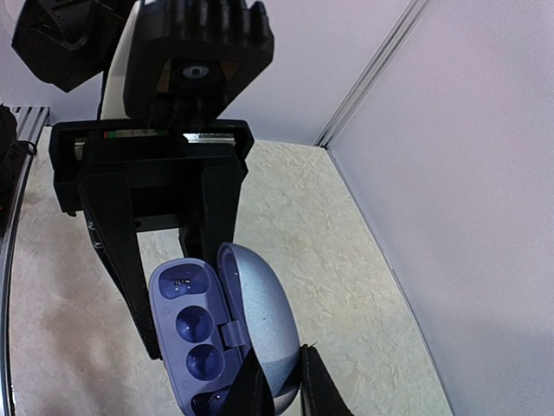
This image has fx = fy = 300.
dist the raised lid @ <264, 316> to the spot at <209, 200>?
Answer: I'd say 2.3 inches.
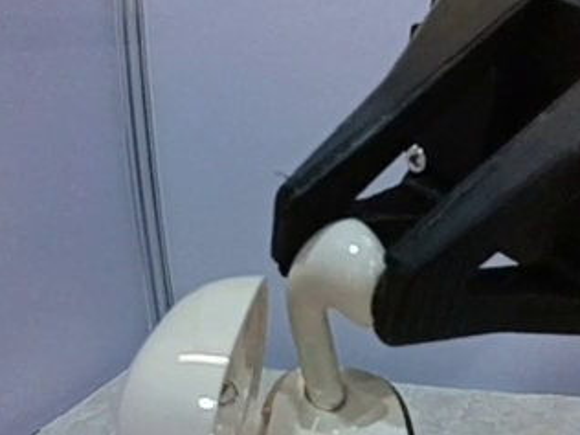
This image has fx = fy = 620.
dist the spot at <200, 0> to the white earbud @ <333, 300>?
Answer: I'd say 33.7 inches.
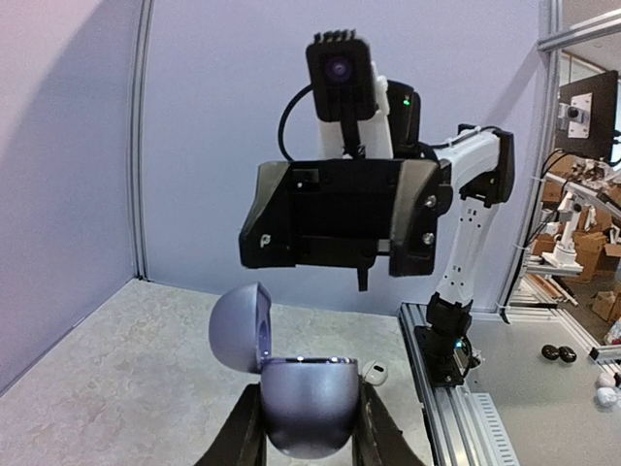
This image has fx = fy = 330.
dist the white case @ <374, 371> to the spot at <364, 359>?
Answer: I'd say 2.5 inches.
